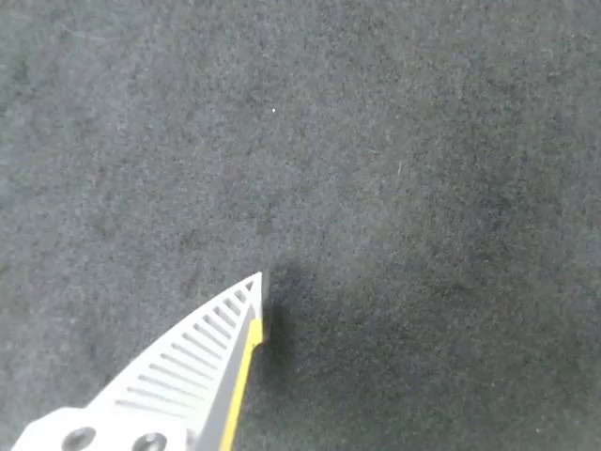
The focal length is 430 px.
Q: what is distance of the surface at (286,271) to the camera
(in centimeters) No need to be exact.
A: About 13cm.
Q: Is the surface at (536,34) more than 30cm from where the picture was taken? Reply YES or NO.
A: NO.
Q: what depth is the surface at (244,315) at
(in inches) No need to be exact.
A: About 4in.
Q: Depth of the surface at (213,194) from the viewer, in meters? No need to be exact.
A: About 0.13m.
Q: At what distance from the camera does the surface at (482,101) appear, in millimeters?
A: About 143mm.
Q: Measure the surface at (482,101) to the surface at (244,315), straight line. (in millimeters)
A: About 105mm.
